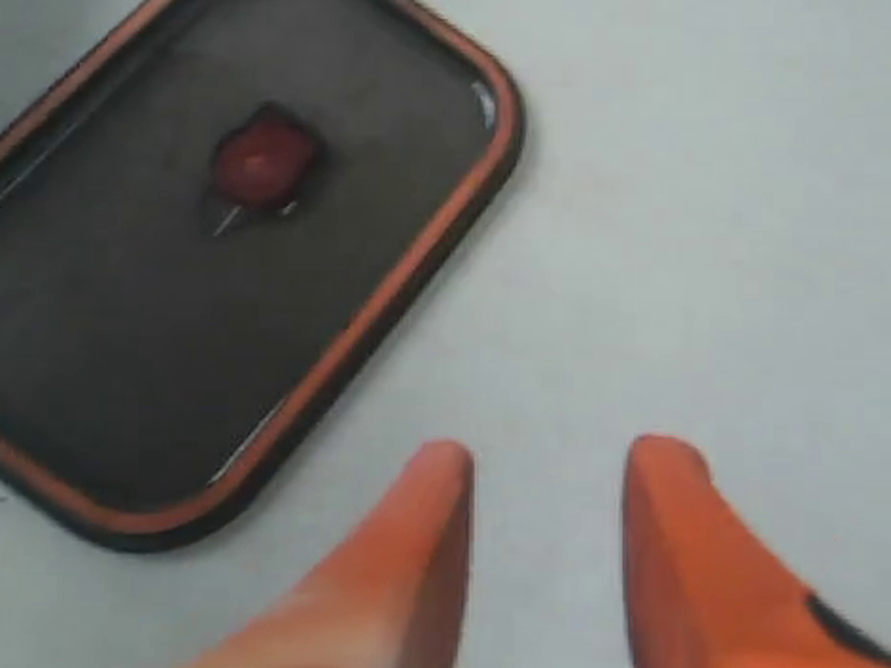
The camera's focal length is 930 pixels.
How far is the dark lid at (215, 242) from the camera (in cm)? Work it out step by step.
True span: about 15.5 cm
Edge pixels: (39, 100), (364, 362)
Apparent span = sqrt((364 - 39)^2 + (362 - 100)^2) = 417 px
Distance = focal length * true span / apparent span = 930 * 15.5 / 417 = 34.6 cm
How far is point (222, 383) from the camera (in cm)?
32.5
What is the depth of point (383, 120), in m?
0.368
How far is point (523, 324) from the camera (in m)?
0.350
